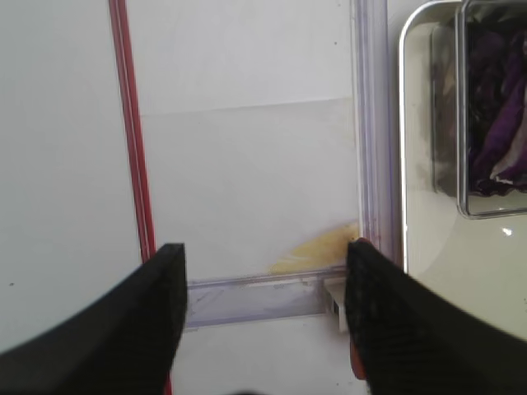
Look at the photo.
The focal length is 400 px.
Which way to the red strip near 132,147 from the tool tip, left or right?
left
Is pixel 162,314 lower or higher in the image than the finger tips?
lower
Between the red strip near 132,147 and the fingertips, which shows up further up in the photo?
the red strip near 132,147
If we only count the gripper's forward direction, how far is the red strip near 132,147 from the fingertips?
about 17.2 centimeters
